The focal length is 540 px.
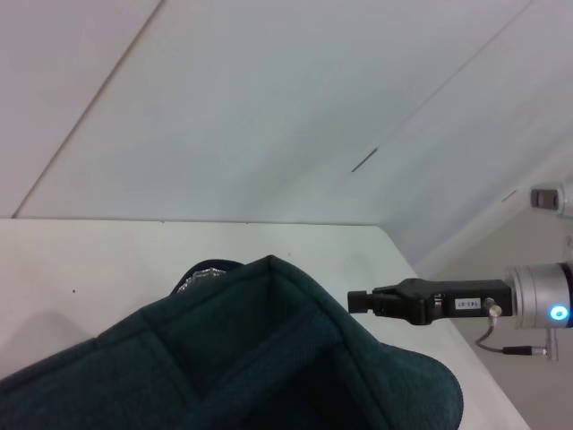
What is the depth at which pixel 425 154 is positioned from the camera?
2.492 feet

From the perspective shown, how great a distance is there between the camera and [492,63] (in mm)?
623

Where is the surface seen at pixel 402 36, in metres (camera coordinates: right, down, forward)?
(0.106, -0.158, 0.480)

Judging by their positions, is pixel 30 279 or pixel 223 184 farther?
pixel 223 184

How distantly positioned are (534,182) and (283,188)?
901 mm

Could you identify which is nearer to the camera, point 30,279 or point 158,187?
point 30,279

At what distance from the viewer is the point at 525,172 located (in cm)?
116.1

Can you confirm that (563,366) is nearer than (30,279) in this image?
No

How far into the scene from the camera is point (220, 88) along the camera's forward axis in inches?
16.17

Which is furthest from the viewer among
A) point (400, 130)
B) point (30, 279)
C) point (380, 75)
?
point (400, 130)

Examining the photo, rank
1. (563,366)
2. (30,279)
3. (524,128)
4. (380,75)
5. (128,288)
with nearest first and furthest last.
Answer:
(30,279)
(128,288)
(380,75)
(524,128)
(563,366)

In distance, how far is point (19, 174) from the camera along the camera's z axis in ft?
1.23

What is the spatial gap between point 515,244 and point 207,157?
50.18 inches

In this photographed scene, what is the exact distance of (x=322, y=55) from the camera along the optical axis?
1.454 ft

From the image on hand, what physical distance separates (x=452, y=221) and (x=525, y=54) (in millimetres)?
590

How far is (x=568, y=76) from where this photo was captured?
79.5 cm

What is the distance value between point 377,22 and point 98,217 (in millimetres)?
283

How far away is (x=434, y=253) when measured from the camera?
1396 millimetres

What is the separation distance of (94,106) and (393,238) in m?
0.78

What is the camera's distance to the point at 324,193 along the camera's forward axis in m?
0.69

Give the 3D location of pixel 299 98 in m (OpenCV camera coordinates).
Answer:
(0.016, -0.104, 0.477)

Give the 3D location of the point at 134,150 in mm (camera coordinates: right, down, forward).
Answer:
(-112, -51, 419)

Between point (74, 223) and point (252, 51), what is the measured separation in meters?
0.20
